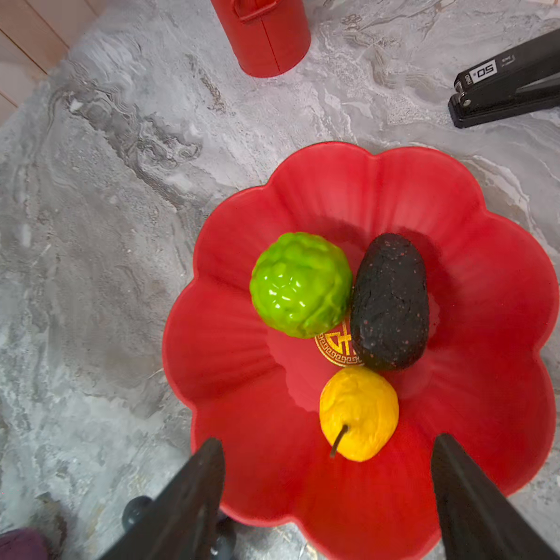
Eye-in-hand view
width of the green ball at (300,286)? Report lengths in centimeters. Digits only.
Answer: 6.7
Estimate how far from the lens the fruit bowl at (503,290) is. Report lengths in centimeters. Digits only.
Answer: 20.5
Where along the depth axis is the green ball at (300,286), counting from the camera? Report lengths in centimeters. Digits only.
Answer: 19.6
